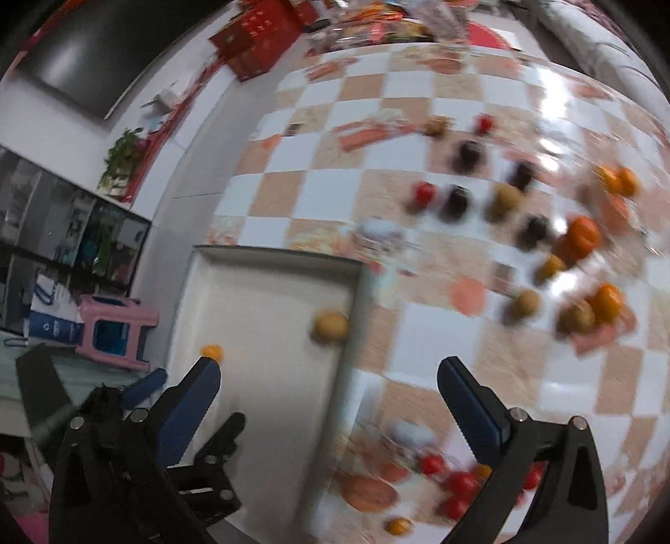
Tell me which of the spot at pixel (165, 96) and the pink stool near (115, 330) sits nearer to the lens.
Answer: pink stool near (115, 330)
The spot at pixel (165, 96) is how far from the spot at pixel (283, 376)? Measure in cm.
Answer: 210.3
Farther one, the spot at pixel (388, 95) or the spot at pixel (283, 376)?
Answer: spot at pixel (388, 95)
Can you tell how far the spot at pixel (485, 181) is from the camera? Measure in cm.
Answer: 20.5
